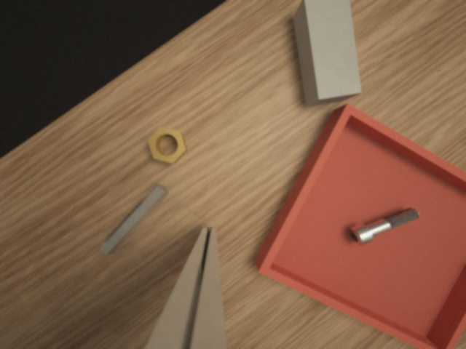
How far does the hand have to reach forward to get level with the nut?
The nut is 14 millimetres ahead.
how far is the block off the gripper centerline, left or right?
Something like 68 millimetres right.
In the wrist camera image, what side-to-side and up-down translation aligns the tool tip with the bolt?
Shift it 108 millimetres right and 2 millimetres up.
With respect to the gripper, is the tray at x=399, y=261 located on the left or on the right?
Right, that's it.
